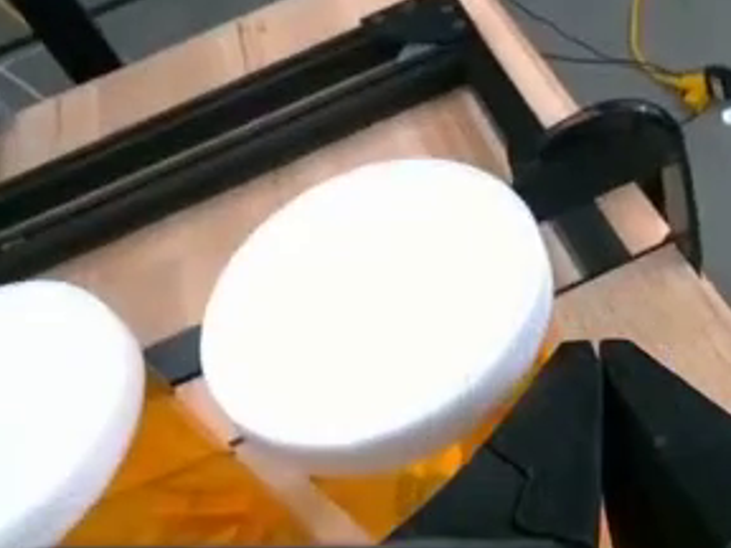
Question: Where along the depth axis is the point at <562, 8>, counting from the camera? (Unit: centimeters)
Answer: 187.6

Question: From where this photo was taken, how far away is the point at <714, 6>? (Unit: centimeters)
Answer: 169.2

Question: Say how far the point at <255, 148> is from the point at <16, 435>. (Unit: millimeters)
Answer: 381

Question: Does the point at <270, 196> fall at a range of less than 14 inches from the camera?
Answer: no

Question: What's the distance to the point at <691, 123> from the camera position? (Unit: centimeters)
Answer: 151.2

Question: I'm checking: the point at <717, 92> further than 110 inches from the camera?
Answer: no

